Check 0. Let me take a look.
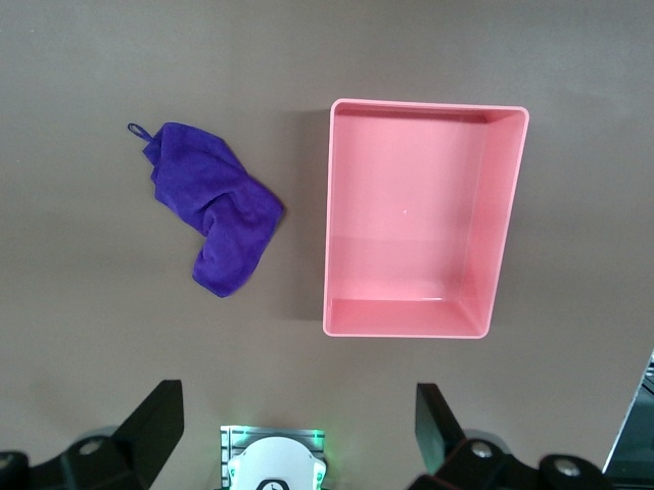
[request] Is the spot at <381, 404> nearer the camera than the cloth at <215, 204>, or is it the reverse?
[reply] cloth at <215, 204>
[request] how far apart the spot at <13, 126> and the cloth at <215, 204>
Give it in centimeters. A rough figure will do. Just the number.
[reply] 30
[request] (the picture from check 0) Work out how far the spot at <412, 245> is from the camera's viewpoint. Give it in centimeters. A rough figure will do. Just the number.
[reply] 63
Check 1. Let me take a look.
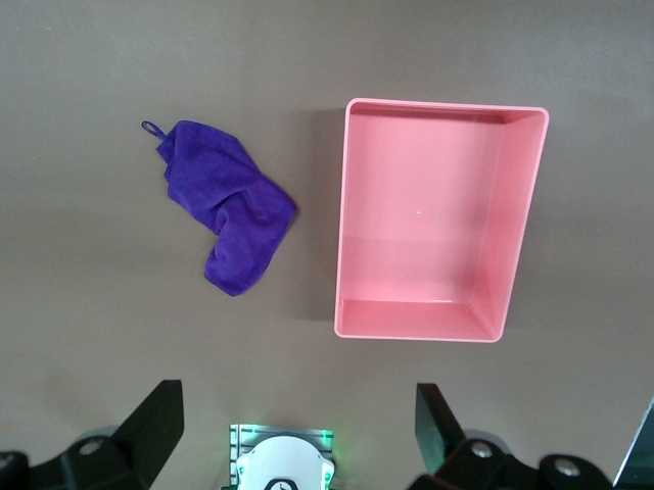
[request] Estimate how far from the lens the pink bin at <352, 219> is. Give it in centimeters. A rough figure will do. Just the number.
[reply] 61
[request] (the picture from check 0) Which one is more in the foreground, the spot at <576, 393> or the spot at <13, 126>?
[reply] spot at <13, 126>
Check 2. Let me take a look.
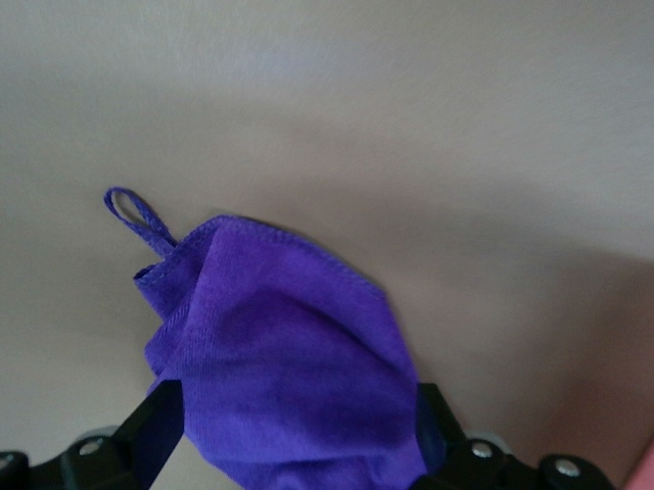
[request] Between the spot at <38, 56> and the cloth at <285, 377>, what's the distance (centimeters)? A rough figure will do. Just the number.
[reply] 17
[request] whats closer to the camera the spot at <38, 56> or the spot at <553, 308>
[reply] spot at <38, 56>
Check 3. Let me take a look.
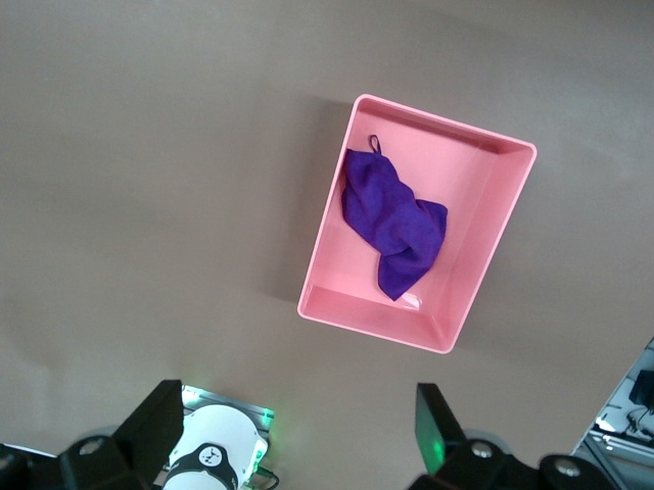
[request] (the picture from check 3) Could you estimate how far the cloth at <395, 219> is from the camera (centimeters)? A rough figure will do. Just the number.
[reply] 59
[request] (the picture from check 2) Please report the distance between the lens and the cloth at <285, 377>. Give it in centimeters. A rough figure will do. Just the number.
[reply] 18
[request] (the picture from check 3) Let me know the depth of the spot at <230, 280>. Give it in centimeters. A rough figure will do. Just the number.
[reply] 68
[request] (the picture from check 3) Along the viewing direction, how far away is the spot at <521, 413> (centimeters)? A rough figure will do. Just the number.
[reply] 75
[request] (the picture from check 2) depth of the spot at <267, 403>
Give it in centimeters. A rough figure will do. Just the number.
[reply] 18
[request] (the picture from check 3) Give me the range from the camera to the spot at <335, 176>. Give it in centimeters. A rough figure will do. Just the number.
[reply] 52
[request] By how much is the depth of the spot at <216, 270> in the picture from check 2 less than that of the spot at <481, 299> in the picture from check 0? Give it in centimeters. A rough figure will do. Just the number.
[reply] 42
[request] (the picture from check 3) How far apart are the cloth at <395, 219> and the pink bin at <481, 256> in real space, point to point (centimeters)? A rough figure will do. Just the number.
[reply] 13
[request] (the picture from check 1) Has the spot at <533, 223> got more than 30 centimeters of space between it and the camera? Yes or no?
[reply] yes
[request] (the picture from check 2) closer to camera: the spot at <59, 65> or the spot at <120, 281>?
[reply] spot at <59, 65>
